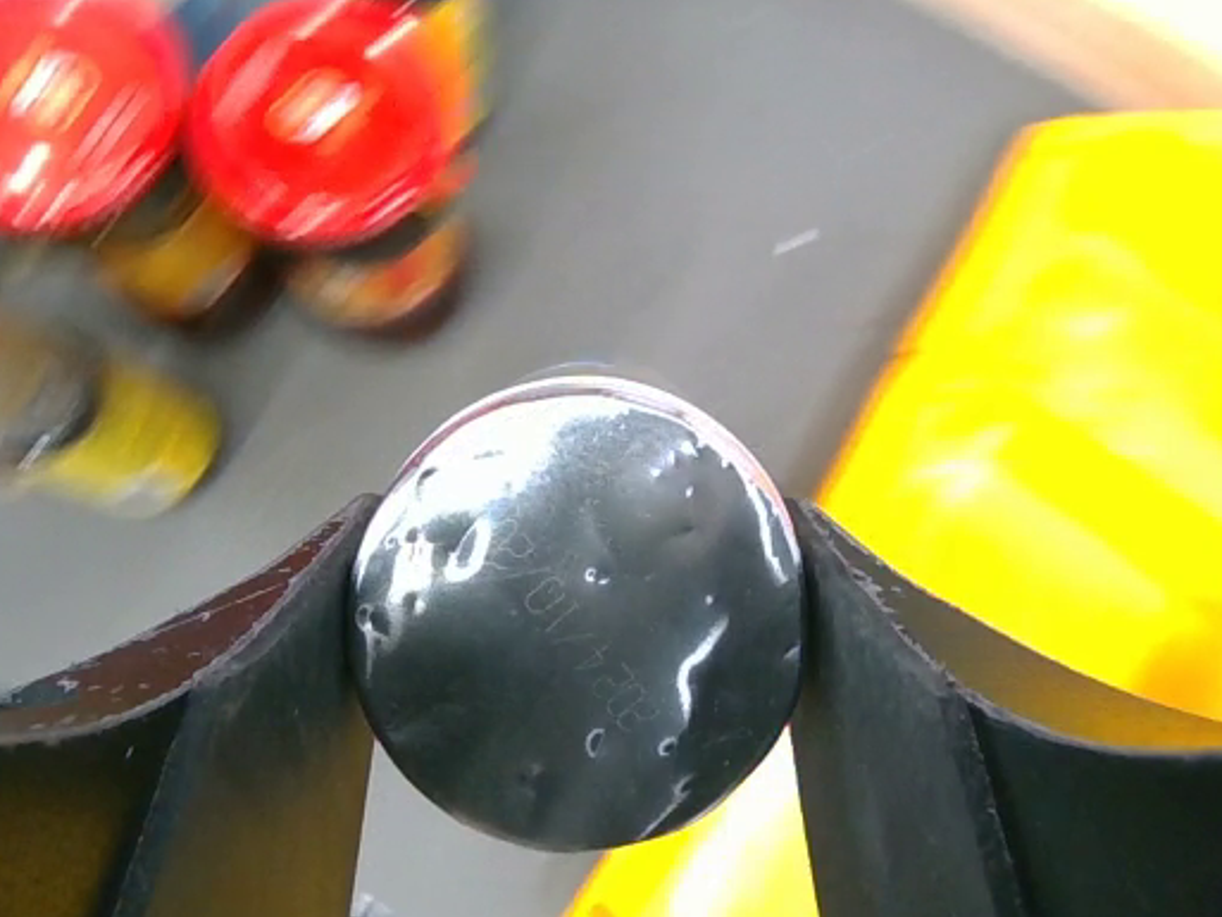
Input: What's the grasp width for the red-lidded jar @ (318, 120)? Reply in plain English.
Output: 63mm or so.
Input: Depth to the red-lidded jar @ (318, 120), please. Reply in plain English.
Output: Close to 242mm.
